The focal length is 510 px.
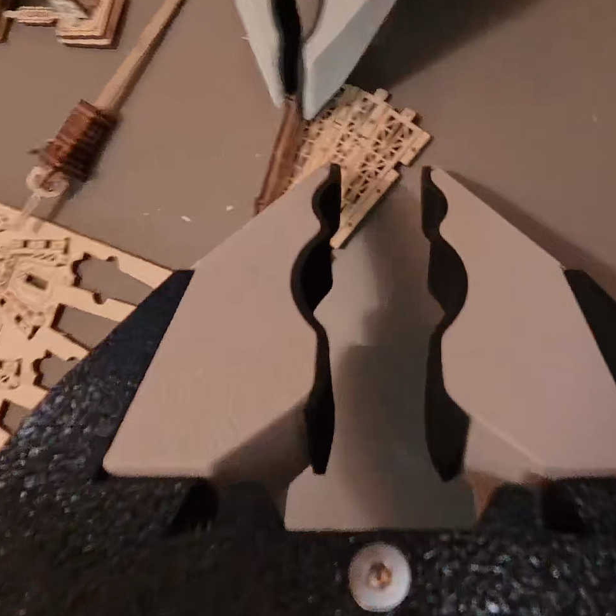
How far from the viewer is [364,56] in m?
0.159

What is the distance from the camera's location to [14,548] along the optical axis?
0.066m

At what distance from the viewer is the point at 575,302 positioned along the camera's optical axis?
8.3cm

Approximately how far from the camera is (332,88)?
14.8cm

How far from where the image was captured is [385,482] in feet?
0.508

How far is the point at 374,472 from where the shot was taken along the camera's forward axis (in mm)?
156

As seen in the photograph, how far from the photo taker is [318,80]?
0.144 metres

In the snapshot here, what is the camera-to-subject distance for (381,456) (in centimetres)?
15.6

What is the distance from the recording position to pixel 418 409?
0.151 m

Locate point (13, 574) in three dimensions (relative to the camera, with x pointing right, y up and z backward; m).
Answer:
(-0.029, -0.026, -0.064)
